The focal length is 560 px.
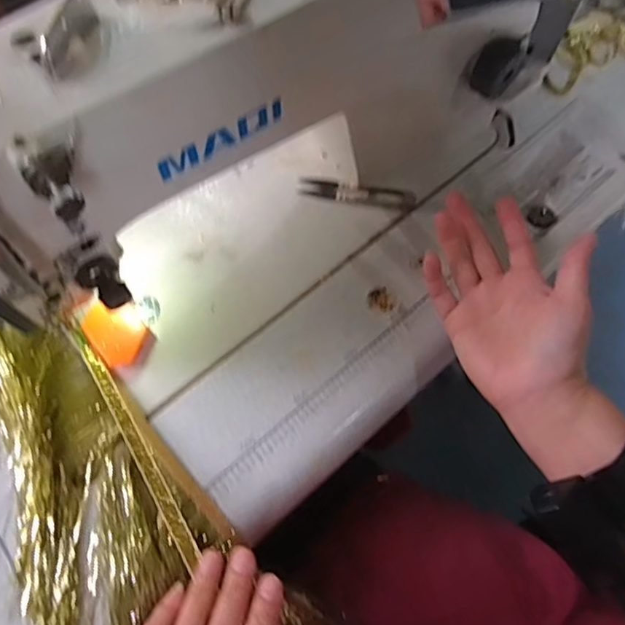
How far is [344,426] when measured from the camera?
0.416 m

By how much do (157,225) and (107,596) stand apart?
10.80 inches

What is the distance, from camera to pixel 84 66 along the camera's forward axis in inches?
10.02

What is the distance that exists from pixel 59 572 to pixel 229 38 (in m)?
0.334

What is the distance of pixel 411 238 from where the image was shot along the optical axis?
47.3 cm

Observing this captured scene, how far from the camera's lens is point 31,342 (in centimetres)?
42.2

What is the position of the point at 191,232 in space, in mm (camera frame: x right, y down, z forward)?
(-102, -67, 469)

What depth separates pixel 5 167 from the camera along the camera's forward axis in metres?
0.240

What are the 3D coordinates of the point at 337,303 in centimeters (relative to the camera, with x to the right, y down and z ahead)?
(2.0, -0.7, 44.6)

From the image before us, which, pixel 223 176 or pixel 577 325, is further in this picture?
pixel 223 176

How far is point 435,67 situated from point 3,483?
0.418 metres

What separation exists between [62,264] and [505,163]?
0.390 m

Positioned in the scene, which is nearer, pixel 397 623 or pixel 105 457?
pixel 105 457

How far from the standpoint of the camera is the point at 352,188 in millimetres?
488

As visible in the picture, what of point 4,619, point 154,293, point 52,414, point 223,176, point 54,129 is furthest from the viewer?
point 223,176

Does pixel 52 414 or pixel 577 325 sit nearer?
pixel 577 325

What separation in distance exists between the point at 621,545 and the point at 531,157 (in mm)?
334

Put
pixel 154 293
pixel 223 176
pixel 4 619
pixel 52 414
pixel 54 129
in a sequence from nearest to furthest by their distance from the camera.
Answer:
pixel 54 129 < pixel 4 619 < pixel 52 414 < pixel 154 293 < pixel 223 176

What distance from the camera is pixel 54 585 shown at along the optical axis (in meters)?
0.358

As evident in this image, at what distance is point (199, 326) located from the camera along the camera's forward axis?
1.442ft

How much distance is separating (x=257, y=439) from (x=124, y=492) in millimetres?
94

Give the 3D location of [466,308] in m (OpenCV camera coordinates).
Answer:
(0.113, -0.003, 0.407)

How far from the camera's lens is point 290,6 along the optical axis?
0.281 meters
